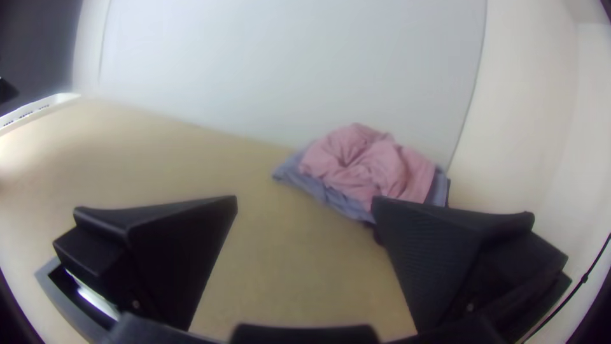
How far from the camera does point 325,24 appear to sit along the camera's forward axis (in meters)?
0.628

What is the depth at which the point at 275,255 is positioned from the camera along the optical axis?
24.1 cm

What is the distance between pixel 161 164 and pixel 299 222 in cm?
28.0

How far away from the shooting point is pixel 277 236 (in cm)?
27.1

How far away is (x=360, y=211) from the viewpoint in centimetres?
32.5

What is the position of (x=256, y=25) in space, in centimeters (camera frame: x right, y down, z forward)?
(-17.0, -40.8, 65.0)

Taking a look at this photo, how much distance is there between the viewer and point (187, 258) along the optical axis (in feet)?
0.199

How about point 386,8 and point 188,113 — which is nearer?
point 386,8

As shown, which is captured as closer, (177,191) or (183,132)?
(177,191)

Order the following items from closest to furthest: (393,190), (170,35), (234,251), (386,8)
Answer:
(234,251) < (393,190) < (386,8) < (170,35)

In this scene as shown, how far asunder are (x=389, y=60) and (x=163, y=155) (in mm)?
696

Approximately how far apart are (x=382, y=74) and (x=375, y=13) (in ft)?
0.696

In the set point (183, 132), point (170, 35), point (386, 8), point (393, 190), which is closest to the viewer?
point (393, 190)

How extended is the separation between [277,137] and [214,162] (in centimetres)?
37.4

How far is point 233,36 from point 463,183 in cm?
99.7

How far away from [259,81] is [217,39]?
230mm

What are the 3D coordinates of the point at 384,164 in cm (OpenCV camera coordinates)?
(11.9, 2.8, 31.8)

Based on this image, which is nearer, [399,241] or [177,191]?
[399,241]

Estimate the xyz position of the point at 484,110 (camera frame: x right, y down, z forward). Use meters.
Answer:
(0.649, -0.129, 0.595)

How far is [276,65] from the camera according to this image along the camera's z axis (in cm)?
68.9

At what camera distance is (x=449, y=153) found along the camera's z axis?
730 millimetres

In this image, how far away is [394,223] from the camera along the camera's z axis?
0.083 metres

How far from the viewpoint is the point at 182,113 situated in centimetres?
78.4
